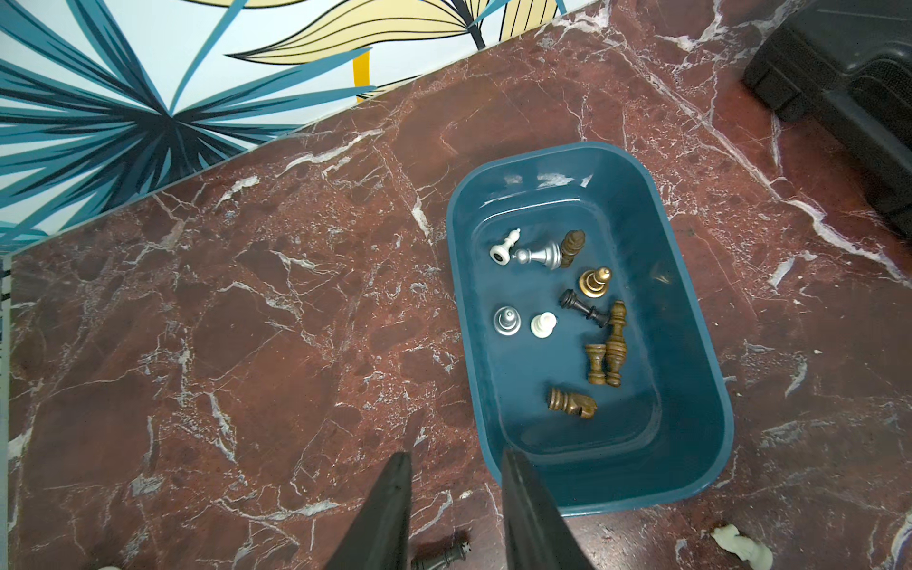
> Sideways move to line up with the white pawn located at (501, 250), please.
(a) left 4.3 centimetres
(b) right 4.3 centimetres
(b)
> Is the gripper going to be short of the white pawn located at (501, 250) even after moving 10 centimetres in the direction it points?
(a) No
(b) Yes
(b)
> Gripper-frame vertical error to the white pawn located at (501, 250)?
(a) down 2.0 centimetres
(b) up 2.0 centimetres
(a)
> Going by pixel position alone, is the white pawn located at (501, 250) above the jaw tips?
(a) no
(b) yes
(b)
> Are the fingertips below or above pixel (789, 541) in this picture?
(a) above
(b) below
(a)
